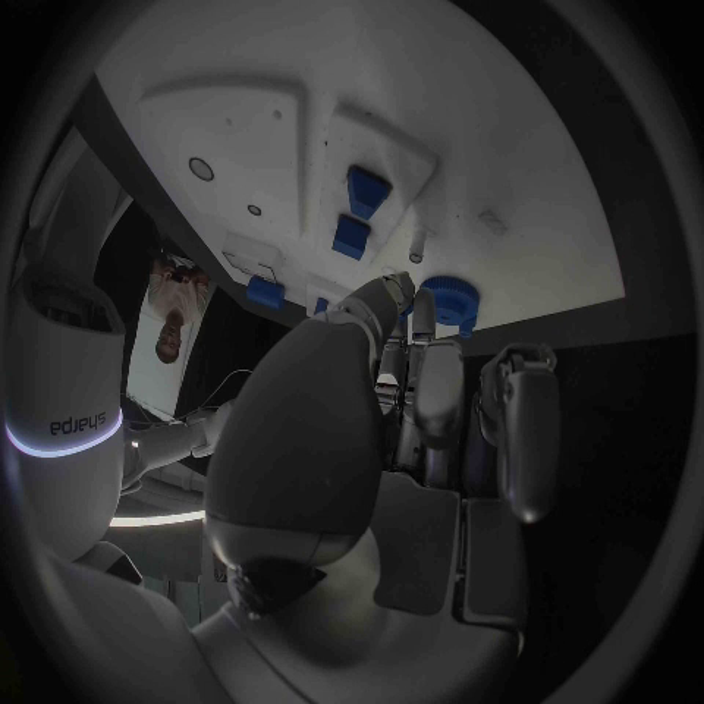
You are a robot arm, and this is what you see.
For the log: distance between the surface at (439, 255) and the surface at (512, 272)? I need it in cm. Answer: 5.0 cm
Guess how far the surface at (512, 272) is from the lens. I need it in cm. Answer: Its depth is about 9.7 cm.
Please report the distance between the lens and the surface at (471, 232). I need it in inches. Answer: I'd estimate 3.7 in.
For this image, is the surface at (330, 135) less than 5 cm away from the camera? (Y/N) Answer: N.
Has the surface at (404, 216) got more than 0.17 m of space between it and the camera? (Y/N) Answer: N.
